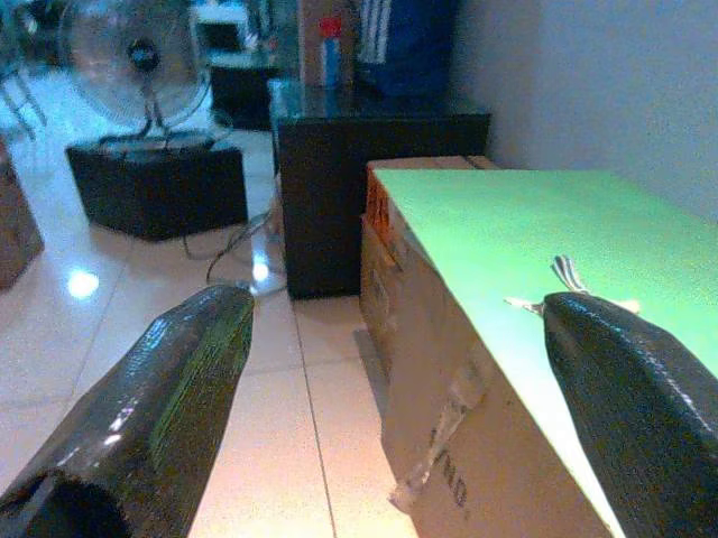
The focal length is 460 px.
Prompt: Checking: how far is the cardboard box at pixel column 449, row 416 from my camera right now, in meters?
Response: about 0.554 meters

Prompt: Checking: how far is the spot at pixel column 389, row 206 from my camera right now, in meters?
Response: about 0.659 meters

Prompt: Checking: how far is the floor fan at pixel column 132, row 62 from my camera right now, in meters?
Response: about 1.352 meters

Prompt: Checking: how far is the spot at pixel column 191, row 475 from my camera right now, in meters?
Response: about 0.073 meters

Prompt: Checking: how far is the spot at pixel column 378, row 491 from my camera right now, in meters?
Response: about 0.807 meters

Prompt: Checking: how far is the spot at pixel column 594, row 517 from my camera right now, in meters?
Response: about 0.281 meters

